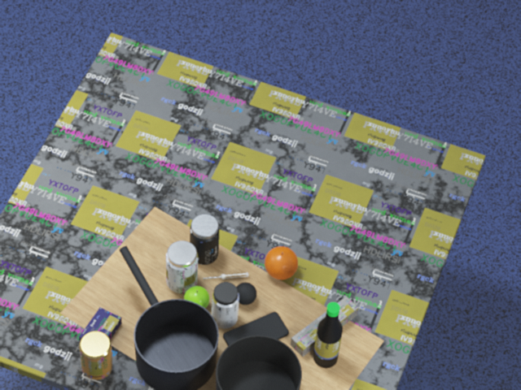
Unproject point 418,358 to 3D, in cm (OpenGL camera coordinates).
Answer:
(47.1, -49.1, -455.9)

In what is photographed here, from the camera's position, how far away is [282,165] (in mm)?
4029

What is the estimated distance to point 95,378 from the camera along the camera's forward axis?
3618mm

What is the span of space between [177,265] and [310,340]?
36.8 cm

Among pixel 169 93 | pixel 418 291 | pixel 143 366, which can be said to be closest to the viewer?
pixel 143 366

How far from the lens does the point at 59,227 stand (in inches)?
152.80

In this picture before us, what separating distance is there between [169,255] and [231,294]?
18.3 cm

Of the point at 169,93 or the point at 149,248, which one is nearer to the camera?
the point at 149,248

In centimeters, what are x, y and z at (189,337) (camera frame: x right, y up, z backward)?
(-17.3, -34.7, -370.3)

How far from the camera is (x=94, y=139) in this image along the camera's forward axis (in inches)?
159.50

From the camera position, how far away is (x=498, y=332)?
462.5 centimetres

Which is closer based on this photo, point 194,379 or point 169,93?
point 194,379

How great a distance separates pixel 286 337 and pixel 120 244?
1.612 feet

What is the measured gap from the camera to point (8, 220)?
3886mm

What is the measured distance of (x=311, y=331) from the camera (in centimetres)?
369.2

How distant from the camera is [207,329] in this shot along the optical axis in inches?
144.56

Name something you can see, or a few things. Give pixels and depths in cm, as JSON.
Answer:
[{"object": "screwdriver", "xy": [231, 275], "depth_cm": 380.2}, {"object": "can", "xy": [96, 355], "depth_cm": 354.2}]

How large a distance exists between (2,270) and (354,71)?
1.817 meters
